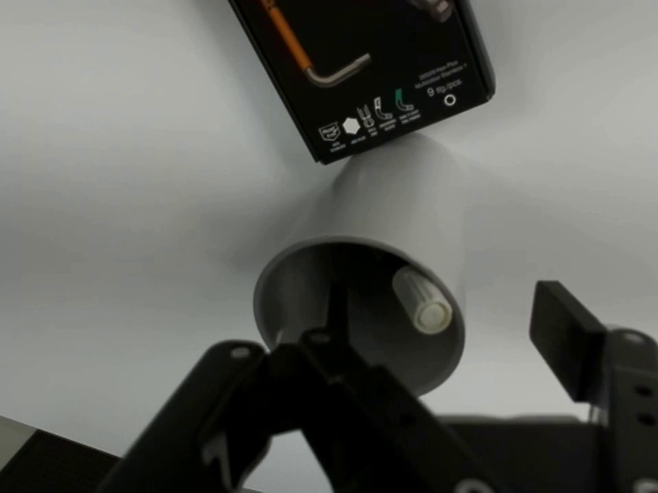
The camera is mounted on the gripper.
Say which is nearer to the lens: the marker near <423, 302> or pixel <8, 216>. Going with the marker near <423, 302>.
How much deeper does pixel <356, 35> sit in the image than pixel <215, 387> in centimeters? 12.2 cm, approximately.
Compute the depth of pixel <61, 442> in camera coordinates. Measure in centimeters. Close to 84.3 cm.
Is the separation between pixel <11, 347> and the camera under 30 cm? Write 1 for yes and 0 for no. 0
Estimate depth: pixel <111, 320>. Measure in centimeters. Maybe 44.3 cm.
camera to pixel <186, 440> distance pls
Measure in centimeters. That's 8.9 cm.
